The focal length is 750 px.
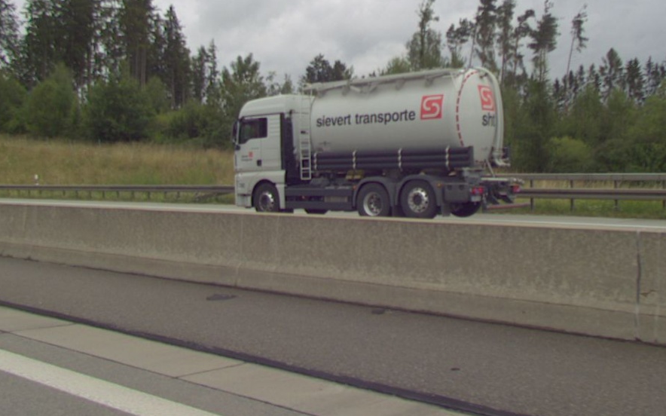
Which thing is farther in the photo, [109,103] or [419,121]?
[109,103]

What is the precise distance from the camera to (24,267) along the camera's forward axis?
468 inches

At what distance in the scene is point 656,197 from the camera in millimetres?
20955

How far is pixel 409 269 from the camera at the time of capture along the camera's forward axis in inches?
303

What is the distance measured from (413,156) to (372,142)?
1.20 m

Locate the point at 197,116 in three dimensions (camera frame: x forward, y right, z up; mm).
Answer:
(64910, -11845, 7782)

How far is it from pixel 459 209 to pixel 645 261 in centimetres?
1153

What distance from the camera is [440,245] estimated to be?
7491 millimetres

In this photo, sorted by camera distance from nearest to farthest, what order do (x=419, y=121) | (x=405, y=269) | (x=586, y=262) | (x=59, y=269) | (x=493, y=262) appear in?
(x=586, y=262), (x=493, y=262), (x=405, y=269), (x=59, y=269), (x=419, y=121)

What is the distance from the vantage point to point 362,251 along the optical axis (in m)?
8.11

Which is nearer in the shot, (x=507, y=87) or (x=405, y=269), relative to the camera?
(x=405, y=269)

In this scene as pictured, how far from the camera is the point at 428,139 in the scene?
18.4m

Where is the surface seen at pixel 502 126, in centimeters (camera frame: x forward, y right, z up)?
(1697, 385, 181)

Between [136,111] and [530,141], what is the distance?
177 ft

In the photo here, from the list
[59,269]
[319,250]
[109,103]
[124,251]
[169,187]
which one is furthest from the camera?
[109,103]

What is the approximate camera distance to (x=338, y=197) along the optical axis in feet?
66.0

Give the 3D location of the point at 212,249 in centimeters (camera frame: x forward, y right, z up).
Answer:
(962, -153, -51)

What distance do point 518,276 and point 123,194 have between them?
3273 centimetres

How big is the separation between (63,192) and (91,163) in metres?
10.7

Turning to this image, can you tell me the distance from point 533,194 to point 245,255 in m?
9.20

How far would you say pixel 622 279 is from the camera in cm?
638

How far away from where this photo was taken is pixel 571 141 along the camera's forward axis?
17547 millimetres

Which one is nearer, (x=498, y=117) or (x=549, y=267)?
(x=549, y=267)
